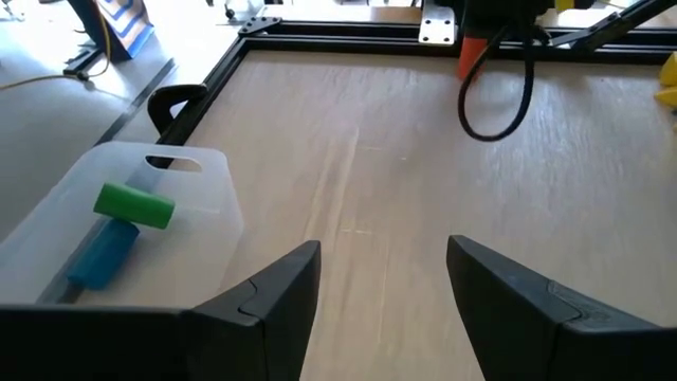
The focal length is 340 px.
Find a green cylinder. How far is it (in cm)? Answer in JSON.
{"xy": [134, 204], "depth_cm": 31.2}
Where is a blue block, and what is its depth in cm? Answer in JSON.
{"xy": [104, 254], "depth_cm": 29.9}
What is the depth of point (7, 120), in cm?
198.1
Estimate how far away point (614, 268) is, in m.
0.29
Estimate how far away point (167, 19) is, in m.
2.71
